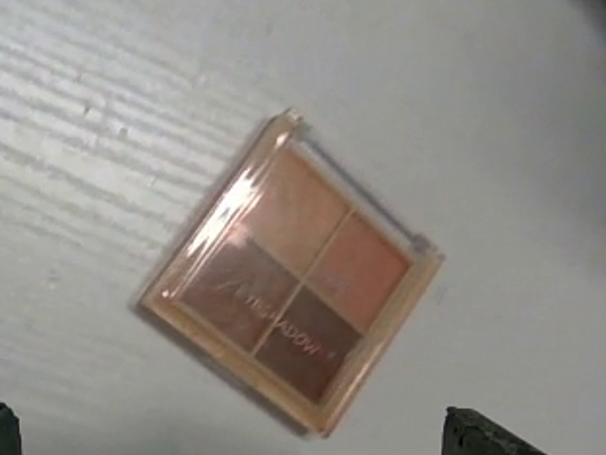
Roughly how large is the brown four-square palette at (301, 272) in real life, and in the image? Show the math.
Actual size ≈ 6.9 cm
Endpoints: (228, 372), (362, 190)
Size in pixels = √((362 − 228)² + (372 − 190)²) = 226 px
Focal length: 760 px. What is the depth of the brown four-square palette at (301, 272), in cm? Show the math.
Distance from the camera = focal length × actual size ÷ size in pixels = 760 × 6.9 ÷ 226 = 23.2 cm
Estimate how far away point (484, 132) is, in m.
0.246
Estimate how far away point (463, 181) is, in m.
0.244
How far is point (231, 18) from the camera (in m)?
0.208
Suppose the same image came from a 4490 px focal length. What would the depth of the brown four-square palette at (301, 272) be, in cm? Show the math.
Distance from the camera = focal length × actual size ÷ size in pixels = 4490 × 6.9 ÷ 226 = 137.1 cm
